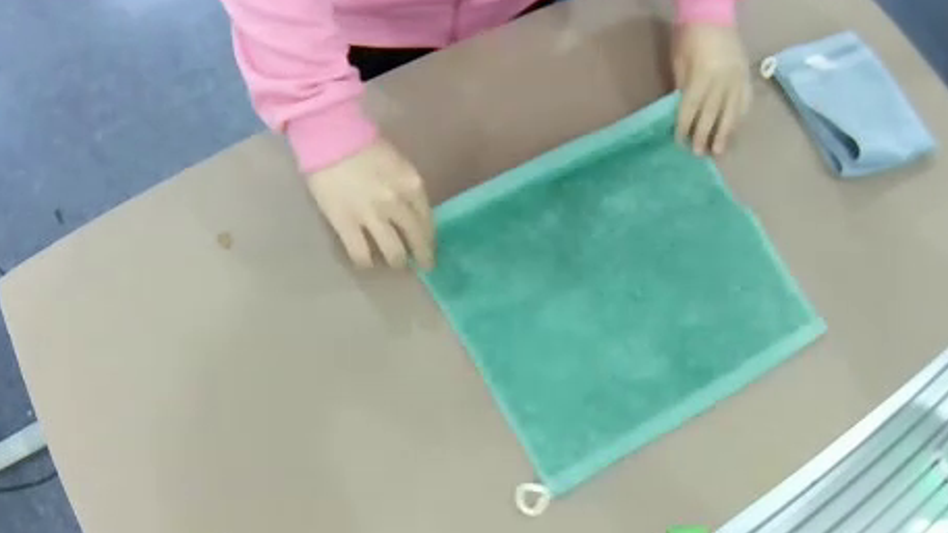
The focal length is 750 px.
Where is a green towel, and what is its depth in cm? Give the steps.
Position in the image: (612, 293)
Opposite edges: (538, 158), (690, 415)
Apparent size = √((690 − 538)² + (415 − 158)²) = 299 px
Actual size ≈ 30.4 cm
Depth = focal length × actual size ÷ apparent size = 750 × 30.4 ÷ 299 = 76.3 cm
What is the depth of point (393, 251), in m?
0.662
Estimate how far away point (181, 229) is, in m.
0.754
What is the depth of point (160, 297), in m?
0.731
